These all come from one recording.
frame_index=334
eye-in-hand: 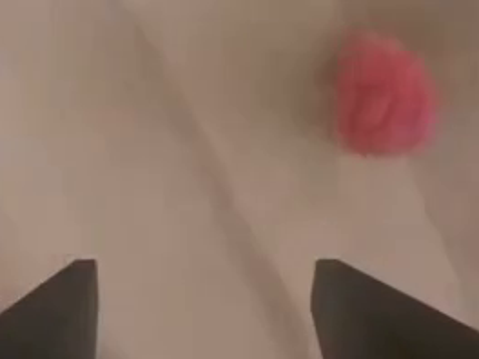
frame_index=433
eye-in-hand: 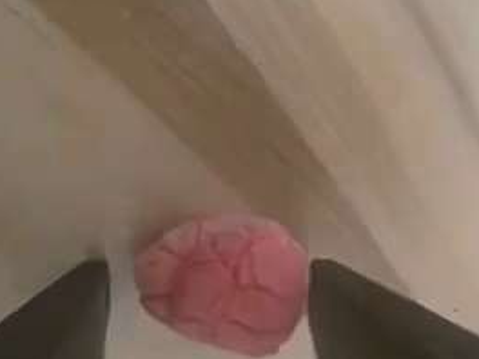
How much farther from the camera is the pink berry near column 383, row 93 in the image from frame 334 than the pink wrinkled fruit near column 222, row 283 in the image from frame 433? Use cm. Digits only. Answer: 5.0
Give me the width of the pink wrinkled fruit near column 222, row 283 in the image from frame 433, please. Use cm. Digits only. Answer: 2.8
